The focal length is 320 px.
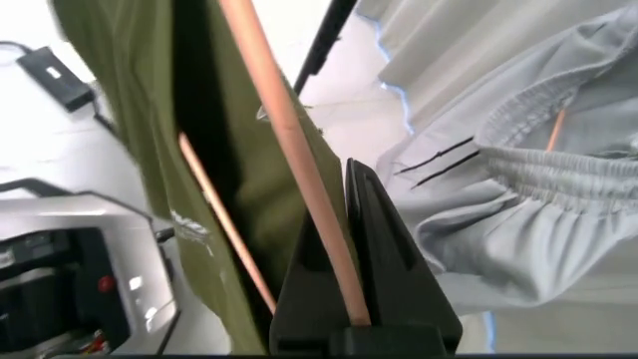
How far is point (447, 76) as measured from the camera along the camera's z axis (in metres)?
1.235

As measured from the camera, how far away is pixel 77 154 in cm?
98.7

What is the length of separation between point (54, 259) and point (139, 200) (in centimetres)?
30.4

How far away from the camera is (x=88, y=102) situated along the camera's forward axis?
1.045m

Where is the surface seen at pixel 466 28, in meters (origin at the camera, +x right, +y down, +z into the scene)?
(0.532, -0.523, 1.127)

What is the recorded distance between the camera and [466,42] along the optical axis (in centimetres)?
113.5

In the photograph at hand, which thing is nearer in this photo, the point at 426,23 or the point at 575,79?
the point at 575,79

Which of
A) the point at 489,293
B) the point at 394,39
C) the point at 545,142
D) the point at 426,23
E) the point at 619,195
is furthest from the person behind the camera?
the point at 394,39

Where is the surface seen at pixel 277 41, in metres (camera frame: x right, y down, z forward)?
(-0.163, -0.583, 1.387)

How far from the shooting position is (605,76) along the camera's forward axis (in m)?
0.312

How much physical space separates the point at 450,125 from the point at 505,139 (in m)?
0.186

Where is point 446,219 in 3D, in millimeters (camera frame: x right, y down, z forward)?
(137, 45, 336)

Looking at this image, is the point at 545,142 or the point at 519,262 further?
the point at 545,142

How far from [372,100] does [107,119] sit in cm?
103.7

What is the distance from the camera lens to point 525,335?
1.134m

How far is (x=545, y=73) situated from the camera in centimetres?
39.2

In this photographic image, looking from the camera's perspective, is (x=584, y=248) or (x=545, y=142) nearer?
(x=584, y=248)

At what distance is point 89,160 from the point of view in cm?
99.5

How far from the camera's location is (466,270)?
0.318 meters

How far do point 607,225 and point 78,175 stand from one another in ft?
3.914

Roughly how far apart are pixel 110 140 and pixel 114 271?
0.499m

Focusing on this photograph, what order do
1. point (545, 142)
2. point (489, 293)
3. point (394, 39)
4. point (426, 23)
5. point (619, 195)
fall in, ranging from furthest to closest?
point (394, 39)
point (426, 23)
point (545, 142)
point (489, 293)
point (619, 195)

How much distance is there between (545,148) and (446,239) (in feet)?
0.491
